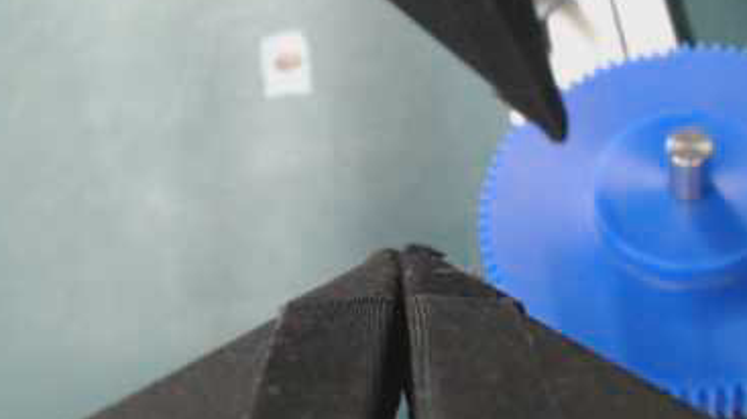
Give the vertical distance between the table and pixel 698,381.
51 mm.

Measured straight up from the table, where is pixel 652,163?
62 mm.

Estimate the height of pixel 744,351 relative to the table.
52 mm.

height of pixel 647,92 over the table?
53 mm.

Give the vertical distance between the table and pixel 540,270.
52 mm.

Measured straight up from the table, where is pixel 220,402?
298 mm.

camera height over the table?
371 mm.

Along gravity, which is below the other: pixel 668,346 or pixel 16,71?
Pixel 16,71.

